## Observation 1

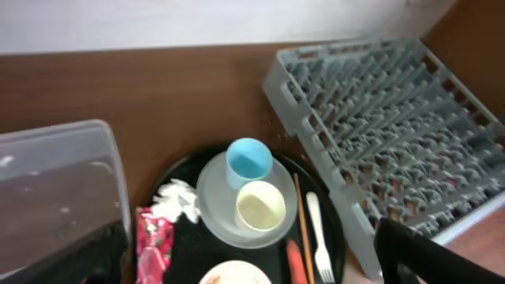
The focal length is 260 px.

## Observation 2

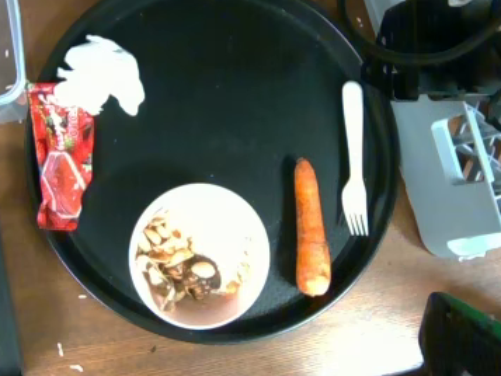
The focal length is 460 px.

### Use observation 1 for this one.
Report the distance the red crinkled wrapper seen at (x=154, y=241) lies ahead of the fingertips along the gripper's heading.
Approx. 8.4 inches

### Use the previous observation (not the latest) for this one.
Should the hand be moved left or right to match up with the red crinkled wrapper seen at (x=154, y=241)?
Left

